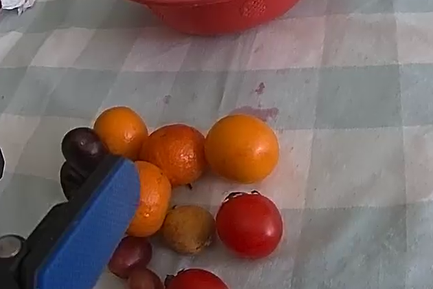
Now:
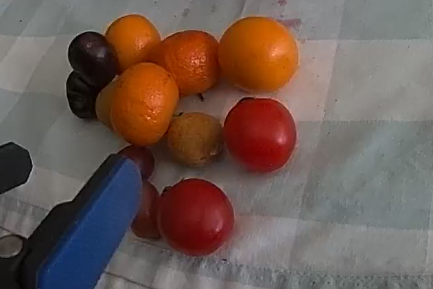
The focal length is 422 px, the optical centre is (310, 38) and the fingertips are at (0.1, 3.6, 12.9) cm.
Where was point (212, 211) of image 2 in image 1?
out of view
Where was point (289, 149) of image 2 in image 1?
[277, 239]
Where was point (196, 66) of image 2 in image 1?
[185, 162]
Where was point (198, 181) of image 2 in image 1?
[197, 271]
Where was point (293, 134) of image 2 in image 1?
[280, 225]
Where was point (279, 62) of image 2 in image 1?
[262, 158]
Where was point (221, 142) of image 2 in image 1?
[213, 233]
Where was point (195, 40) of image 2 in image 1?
[183, 137]
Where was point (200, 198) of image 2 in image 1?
[200, 286]
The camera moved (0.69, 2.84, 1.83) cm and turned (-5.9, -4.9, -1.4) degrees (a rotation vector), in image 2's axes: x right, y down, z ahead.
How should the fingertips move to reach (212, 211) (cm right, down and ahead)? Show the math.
In image 1: out of view, so can't triangulate
Depth ~ 14.7 cm
Right of the camera ~ -3.7 cm
Down from the camera ~ 6.5 cm
From the fingertips = (right, down, depth) - fingertips = (-3.7, 6.5, 14.7) - (0.1, 3.6, 12.9) = (-3.8, 2.9, 1.8) cm
If I closed now, would that point be between the fingertips? no
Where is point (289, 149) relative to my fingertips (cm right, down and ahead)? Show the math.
In image 1: (277, 239)
Lens distortion: too large to triangulate
Depth ~ 17.3 cm
Right of the camera ~ -0.9 cm
Down from the camera ~ 4.7 cm
From the fingertips = (right, down, depth) - fingertips = (-0.9, 4.7, 17.3) - (0.1, 3.6, 12.9) = (-1.0, 1.1, 4.4) cm
If I closed now, would that point be between the fingertips? no
